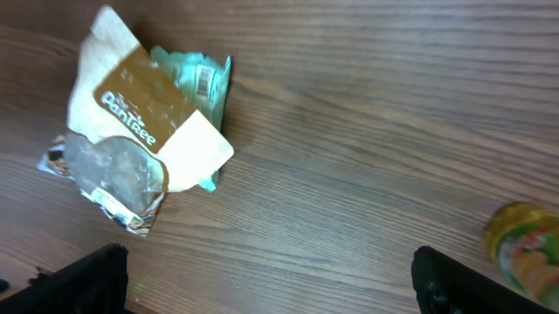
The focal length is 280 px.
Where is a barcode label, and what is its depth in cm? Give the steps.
Location: (204, 70)
Endpoints: (199, 98), (206, 66)
Apparent span = sqrt((206 - 199)^2 + (98 - 66)^2) = 33 px
Physical span: about 2.8 cm
Depth = focal length * physical span / apparent span = 280 * 2.8 / 33 = 23.8 cm
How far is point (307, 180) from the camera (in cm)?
27.2
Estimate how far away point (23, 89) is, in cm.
34.0
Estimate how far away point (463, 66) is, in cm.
20.9
